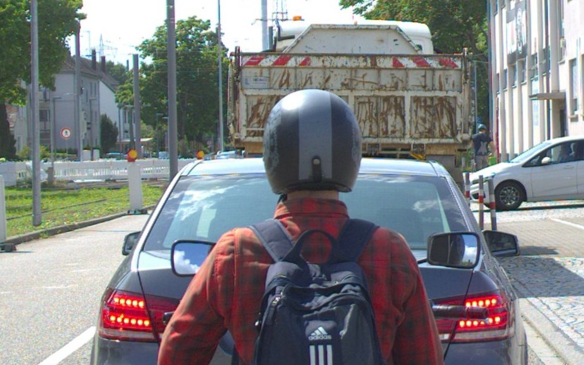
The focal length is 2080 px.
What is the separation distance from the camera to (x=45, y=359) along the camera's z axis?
14.7 m

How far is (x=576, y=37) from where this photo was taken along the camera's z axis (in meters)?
59.0

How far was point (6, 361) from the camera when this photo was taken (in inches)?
584

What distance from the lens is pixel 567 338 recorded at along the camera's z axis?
53.0 ft

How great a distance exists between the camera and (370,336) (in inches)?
181

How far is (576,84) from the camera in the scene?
59160mm

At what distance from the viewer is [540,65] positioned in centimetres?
7211

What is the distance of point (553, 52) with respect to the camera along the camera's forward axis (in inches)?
2635

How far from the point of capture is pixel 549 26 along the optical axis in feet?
222
